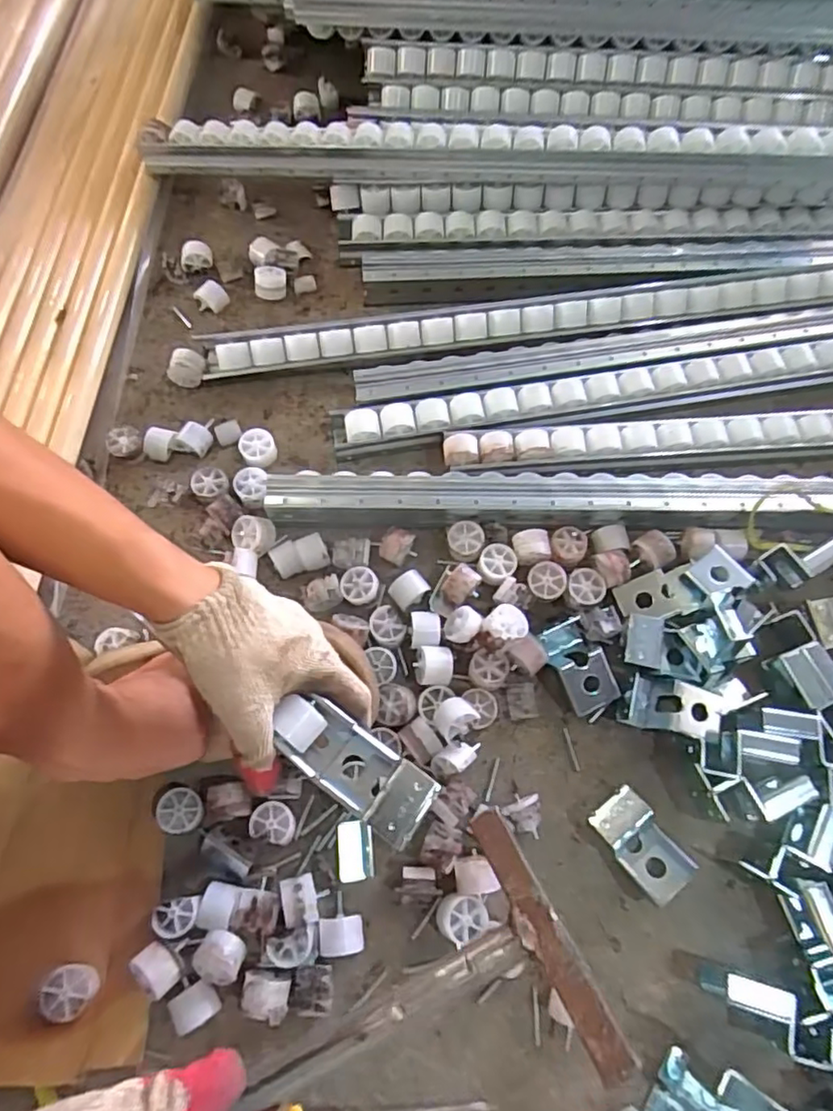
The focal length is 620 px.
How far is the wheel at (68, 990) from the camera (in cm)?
45.8
